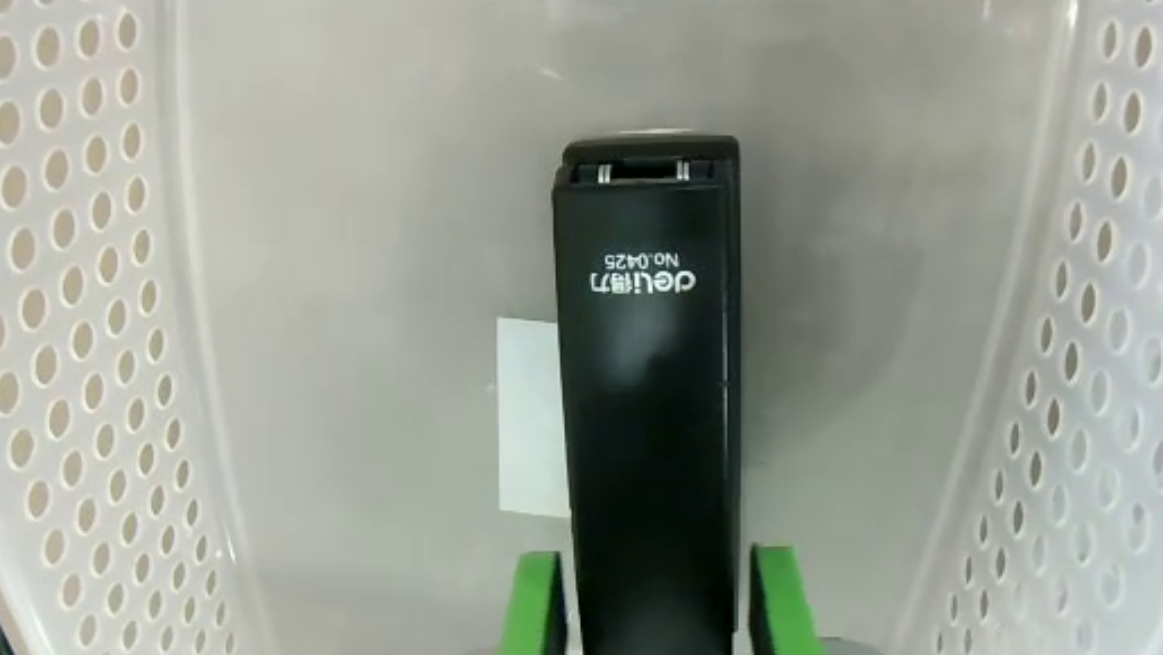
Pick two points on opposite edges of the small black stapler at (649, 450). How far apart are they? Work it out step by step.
True size ≈ 2.7 cm
Opposite edges: (565, 450), (739, 450)
Size in the image = 739 - 565 = 174 px
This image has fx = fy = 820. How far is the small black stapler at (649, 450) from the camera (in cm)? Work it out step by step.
Depth = focal length × true size / size in the image = 820 × 2.7 / 174 = 12.7 cm
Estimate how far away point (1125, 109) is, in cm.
12.3
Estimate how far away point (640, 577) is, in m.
0.13
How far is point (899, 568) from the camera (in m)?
0.19
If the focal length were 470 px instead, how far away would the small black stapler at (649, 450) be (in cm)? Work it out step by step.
Depth = focal length × true size / size in the image = 470 × 2.7 / 174 = 7.3 cm
